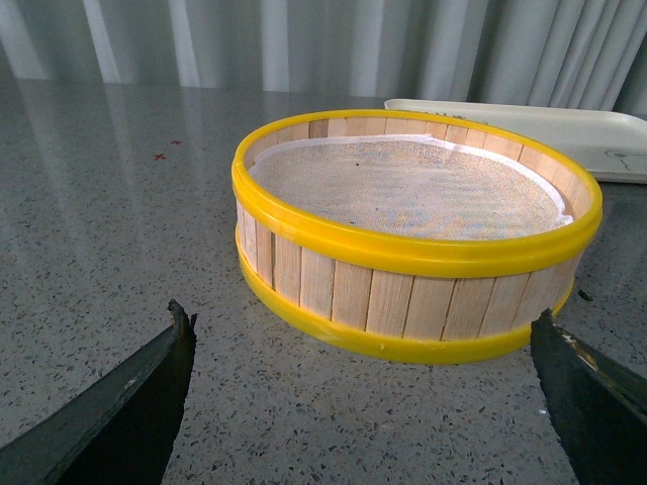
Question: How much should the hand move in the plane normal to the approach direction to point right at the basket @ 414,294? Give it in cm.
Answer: The gripper should go 3.1 cm right and 3.5 cm down.

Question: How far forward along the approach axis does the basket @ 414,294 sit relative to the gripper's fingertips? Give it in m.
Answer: 0.064 m ahead.

